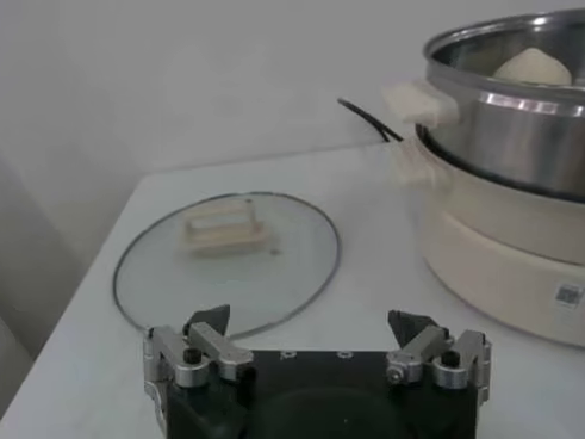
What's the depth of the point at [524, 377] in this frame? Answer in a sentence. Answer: The depth of the point at [524, 377] is 30.4 centimetres.
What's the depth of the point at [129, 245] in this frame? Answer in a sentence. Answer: The depth of the point at [129, 245] is 51.2 centimetres.
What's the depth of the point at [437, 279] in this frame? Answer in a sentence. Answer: The depth of the point at [437, 279] is 40.0 centimetres.
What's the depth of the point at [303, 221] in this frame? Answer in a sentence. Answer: The depth of the point at [303, 221] is 51.3 centimetres.
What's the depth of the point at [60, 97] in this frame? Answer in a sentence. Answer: The depth of the point at [60, 97] is 61.5 centimetres.
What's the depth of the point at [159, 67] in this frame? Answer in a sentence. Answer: The depth of the point at [159, 67] is 60.0 centimetres.
